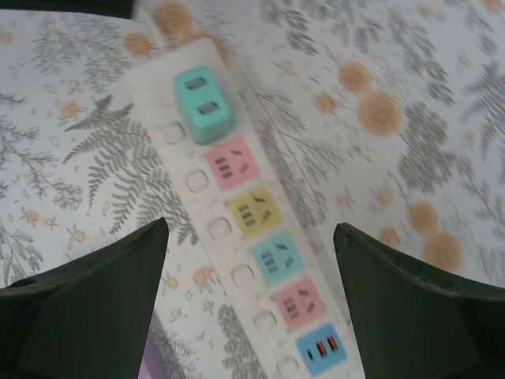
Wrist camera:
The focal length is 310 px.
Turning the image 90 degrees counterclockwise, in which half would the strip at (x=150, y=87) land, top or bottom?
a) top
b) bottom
b
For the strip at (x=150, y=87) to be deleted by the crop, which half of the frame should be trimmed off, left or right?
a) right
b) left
b
